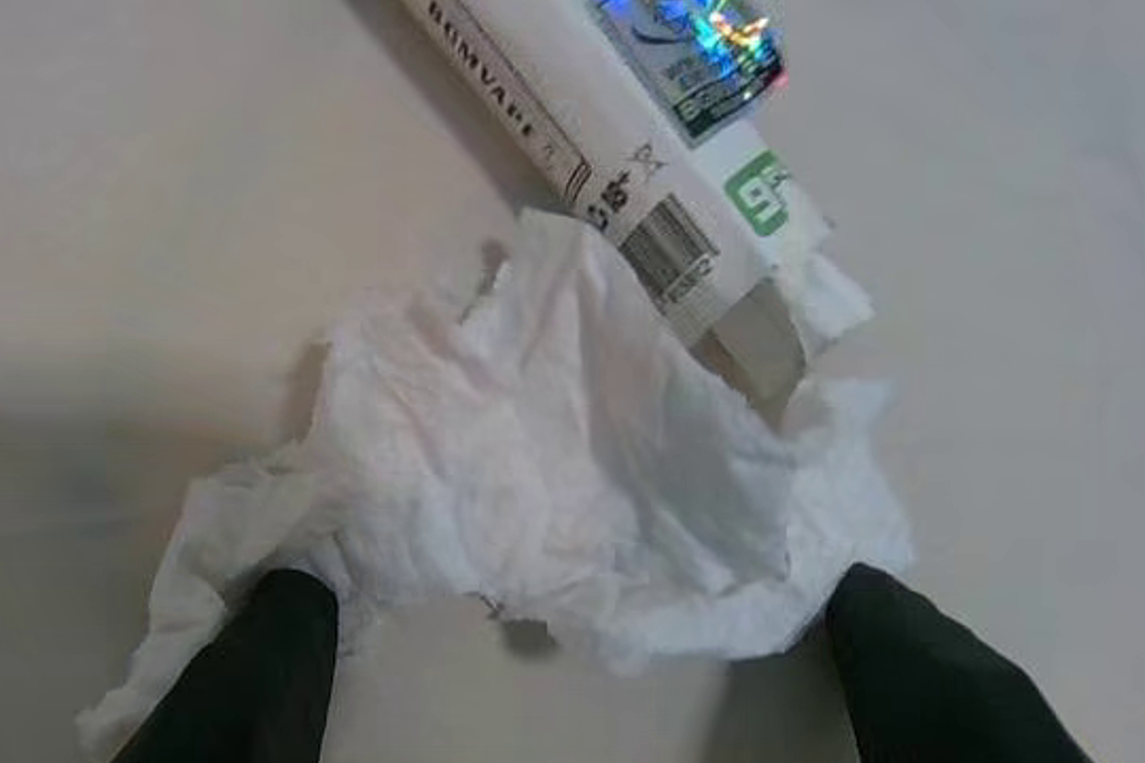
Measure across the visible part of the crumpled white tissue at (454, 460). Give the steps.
True span ≈ 7.8 cm
Edges: (184, 499), (885, 399)
Span in pixels = √((885 − 184)² + (499 − 399)²) = 708 px
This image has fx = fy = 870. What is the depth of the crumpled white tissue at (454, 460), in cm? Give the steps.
Distance = focal length × true span ÷ span in pixels = 870 × 7.8 ÷ 708 = 9.6 cm
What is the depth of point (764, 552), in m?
0.09
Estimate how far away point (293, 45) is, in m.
0.10
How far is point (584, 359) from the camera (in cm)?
9.3
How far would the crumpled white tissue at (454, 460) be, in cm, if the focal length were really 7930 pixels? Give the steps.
Distance = focal length × true span ÷ span in pixels = 7930 × 7.8 ÷ 708 = 87.4 cm
